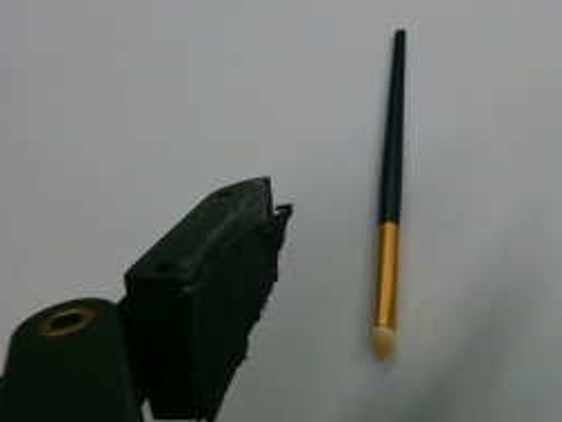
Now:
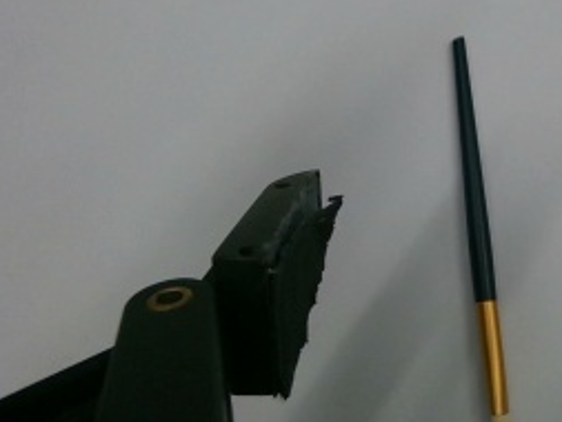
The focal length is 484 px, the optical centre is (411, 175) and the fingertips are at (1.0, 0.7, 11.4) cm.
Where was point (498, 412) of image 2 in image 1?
[382, 323]
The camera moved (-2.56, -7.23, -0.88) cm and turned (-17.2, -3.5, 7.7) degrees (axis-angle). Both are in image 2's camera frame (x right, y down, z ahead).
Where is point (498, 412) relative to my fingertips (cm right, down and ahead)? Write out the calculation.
Match in image 1: (382, 323)
Lens distortion: small
Corrected for the turn = (382, 323) rotated by (17.2, 3.5, -7.7) degrees = (422, 174)
Shift in y = 174 − 412 = -238 px
Pixels from centre = 174 − 175 = -1 px
Depth = (focal length × move down − pixels from centre × move ahead) ÷ shift = (484 × (-7.23) − (-1) × (-0.88)) ÷ (-238) = (-3499.32 − 0.88) ÷ (-238) = -3500.2 ÷ (-238) = 14.7 cm
Right of the camera = (x − centre x) × depth ÷ focal length = (498 − 411) × 14.7 ÷ 484 = 2.6 cm
Down from the camera = (y − centre y) × depth ÷ focal length = (412 − 175) × 14.7 ÷ 484 = 7.2 cm
From the fingertips = (right, down, depth) − fingertips = (2.6, 7.2, 14.7) − (1.0, 0.7, 11.4) = (1.6, 6.5, 3.3) cm
If I closed now, would that point be between the fingertips? no
